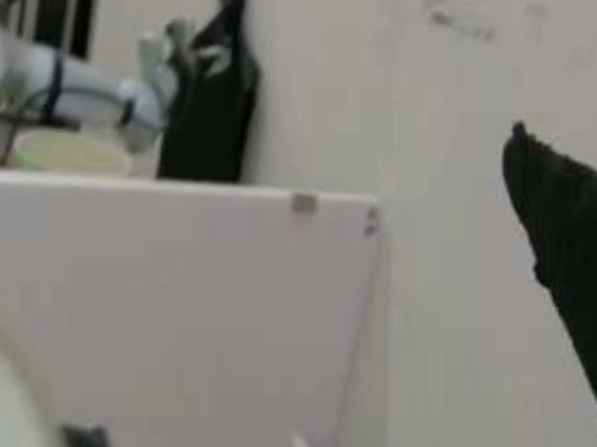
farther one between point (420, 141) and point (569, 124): point (420, 141)
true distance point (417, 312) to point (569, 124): 29.3cm
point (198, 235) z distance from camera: 85.7cm
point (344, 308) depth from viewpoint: 106.8cm
